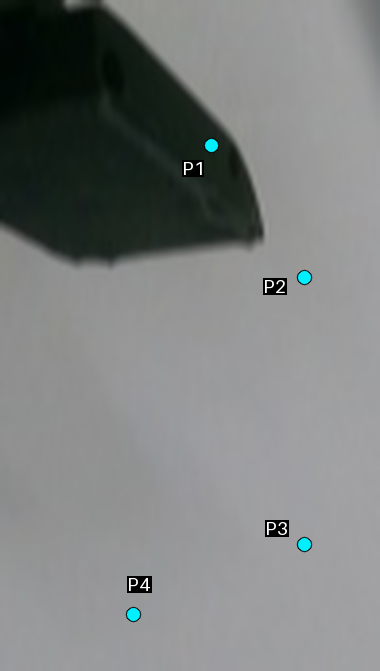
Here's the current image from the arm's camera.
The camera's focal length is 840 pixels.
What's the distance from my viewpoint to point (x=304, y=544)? It's 21.9 cm away.
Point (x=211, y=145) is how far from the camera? 9.7 cm.
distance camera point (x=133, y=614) 19.2 cm from the camera.
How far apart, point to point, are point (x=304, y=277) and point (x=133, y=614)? The distance is about 9.2 cm.
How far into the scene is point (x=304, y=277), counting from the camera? 21.3 cm, roughly.
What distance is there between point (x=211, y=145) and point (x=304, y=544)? 14.6 cm or so.
